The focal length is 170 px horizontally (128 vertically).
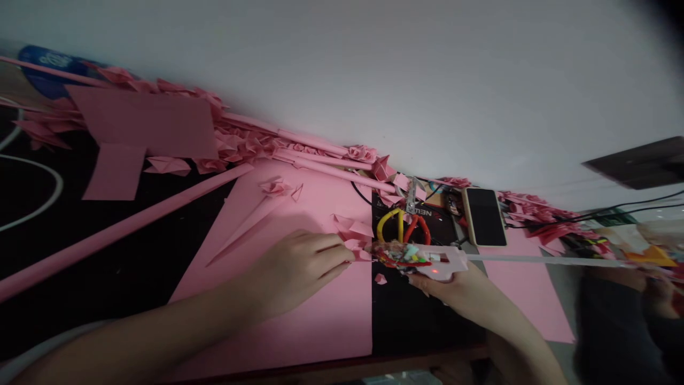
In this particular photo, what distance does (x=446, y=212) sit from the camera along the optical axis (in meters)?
0.382

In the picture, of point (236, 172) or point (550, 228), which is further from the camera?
point (550, 228)

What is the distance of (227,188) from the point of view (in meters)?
0.229

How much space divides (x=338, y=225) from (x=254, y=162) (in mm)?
180

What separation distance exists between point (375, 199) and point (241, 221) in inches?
8.83

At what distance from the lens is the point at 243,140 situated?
0.741ft

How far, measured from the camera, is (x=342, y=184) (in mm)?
313

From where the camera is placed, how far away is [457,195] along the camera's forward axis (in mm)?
403

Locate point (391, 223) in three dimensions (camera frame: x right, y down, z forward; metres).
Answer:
(0.093, 0.077, 0.314)

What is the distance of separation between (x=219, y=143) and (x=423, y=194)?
37.2 centimetres

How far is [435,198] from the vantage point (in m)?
0.411

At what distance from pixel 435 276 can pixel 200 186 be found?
31.1 cm

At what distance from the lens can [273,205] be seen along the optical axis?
0.775 feet

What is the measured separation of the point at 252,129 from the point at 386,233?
308 millimetres

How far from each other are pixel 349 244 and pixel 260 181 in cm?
17.8

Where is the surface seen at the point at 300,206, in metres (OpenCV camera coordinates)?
(-0.063, 0.028, 0.254)

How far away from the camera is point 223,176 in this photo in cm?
22.1

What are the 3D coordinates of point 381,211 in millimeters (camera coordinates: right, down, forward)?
(71, 46, 307)

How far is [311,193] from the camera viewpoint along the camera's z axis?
10.80 inches
